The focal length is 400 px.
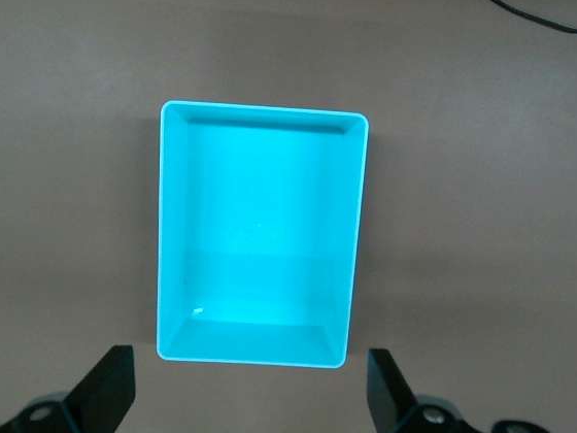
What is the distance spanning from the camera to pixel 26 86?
1.722 ft

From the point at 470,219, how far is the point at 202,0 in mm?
473

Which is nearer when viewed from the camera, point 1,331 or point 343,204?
point 343,204

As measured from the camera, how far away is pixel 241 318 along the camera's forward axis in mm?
581

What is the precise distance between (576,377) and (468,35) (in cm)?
53.1

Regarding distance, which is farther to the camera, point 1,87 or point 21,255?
point 21,255

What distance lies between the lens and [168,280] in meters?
0.502

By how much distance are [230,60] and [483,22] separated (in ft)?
1.126

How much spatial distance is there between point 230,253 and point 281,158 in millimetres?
152

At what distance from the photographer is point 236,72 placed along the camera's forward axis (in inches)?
20.90

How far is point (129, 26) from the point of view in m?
0.518

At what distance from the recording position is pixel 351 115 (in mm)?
439

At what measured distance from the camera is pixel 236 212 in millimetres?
556

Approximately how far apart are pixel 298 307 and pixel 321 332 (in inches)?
1.89

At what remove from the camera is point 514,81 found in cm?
54.5

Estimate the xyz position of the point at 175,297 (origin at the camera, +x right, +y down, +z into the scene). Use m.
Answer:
(-0.152, 0.109, 0.533)

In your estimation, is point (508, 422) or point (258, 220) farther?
point (258, 220)

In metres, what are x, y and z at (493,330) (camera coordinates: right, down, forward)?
(0.303, 0.169, 0.596)

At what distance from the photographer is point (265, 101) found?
53.8 centimetres

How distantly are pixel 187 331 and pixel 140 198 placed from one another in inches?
7.67

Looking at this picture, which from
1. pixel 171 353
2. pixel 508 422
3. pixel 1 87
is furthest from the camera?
pixel 1 87

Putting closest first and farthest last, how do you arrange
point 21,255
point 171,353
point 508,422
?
point 508,422 < point 171,353 < point 21,255

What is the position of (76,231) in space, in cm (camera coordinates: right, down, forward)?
(-30.0, 2.1, 55.6)
